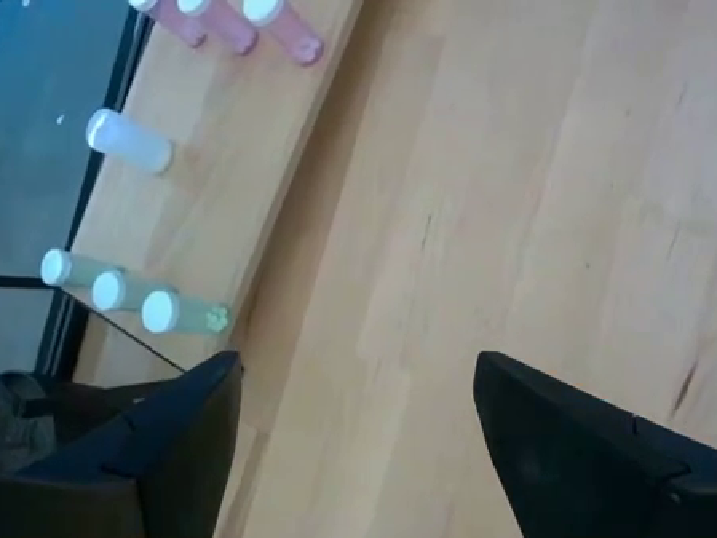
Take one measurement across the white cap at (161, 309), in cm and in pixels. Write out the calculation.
Real size ≈ 2.6 cm
Edge pixels: (161, 291), (161, 332)
Apparent size = 332 - 291 = 41 px
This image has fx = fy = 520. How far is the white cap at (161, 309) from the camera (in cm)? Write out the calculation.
Distance from the camera = focal length · real size / apparent size = 520 · 2.6 / 41 = 33.0 cm
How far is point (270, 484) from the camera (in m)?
0.391
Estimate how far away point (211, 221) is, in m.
0.394
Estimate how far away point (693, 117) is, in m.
0.288
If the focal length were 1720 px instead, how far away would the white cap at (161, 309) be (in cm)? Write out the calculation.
Distance from the camera = focal length · real size / apparent size = 1720 · 2.6 / 41 = 109.1 cm
